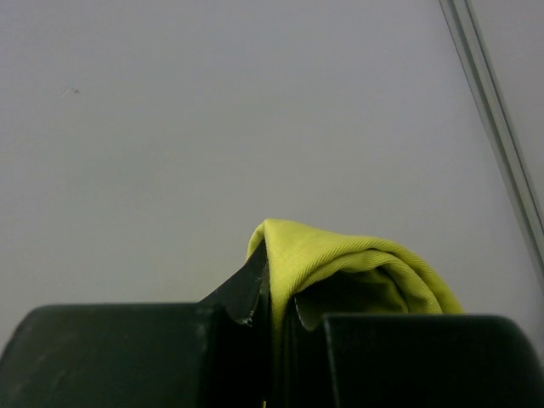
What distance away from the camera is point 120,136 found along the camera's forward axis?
12.00 inches

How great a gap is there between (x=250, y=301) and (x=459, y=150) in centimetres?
55.7

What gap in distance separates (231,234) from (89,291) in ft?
0.452

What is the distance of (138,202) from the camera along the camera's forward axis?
12.08 inches

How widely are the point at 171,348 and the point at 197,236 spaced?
12.06 inches

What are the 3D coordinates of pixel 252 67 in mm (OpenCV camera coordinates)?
(-28, -155, 375)

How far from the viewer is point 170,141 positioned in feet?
1.069

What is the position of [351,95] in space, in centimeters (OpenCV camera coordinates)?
(10.0, -14.4, 43.9)

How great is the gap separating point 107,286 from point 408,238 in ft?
1.239

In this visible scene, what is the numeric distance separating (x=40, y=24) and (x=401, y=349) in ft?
1.220

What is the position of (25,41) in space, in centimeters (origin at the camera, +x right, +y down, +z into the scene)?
(-21.1, -13.8, 27.7)

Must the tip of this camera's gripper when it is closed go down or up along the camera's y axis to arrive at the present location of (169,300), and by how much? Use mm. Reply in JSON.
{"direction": "down", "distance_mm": 71}

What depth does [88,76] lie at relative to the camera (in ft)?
0.974

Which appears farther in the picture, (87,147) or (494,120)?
(494,120)

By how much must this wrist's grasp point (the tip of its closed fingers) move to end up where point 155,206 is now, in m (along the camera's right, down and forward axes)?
(-0.116, -0.017, 0.165)

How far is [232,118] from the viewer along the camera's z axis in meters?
0.358

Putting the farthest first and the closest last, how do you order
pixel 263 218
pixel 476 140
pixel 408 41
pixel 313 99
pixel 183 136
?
pixel 476 140
pixel 408 41
pixel 313 99
pixel 263 218
pixel 183 136

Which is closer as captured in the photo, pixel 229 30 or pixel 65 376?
pixel 65 376

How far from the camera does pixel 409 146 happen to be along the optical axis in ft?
1.578

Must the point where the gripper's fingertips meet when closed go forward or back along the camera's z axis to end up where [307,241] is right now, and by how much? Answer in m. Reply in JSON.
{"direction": "back", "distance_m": 0.041}

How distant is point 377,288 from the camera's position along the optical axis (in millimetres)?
106

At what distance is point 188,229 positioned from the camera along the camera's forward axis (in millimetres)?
326

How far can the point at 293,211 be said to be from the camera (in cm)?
38.3

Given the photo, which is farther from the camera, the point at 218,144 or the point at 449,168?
the point at 449,168

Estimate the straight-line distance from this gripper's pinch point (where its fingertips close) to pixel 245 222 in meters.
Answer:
0.208

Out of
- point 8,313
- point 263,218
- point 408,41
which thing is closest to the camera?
point 8,313

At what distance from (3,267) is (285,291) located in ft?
0.905
